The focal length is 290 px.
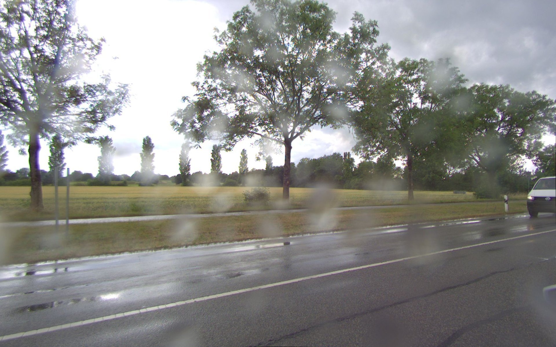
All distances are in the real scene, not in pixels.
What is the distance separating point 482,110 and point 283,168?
77.6 ft

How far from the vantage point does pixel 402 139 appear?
72.3 feet

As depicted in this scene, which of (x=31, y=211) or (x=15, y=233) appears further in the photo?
(x=31, y=211)

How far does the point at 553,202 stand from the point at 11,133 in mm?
26139

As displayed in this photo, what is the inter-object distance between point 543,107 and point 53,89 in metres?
38.7

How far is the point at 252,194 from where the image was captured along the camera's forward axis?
19211mm

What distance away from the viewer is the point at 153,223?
33.8 ft

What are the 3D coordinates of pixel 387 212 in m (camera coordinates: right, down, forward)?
(5.54, 1.81, 14.66)

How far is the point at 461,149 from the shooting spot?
25083 millimetres

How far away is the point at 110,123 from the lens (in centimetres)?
1618

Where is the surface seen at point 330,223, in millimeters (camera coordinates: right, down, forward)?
(1856, 1710, 10499)

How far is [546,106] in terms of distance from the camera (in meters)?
27.9

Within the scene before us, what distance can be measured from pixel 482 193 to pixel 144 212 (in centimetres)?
3493

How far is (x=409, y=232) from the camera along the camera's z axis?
27.5 ft

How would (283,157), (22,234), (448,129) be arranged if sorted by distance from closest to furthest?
(22,234)
(283,157)
(448,129)

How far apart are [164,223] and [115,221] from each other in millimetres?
1770

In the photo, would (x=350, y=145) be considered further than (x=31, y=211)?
Yes

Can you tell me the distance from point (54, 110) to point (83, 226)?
738cm

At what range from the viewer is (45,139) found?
14.5 metres

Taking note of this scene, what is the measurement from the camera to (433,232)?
8.47 m

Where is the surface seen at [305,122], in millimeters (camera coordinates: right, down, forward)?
(1340, -2754, 15388)

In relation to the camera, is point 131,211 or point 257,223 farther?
point 131,211

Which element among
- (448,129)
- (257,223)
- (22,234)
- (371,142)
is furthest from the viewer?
(371,142)
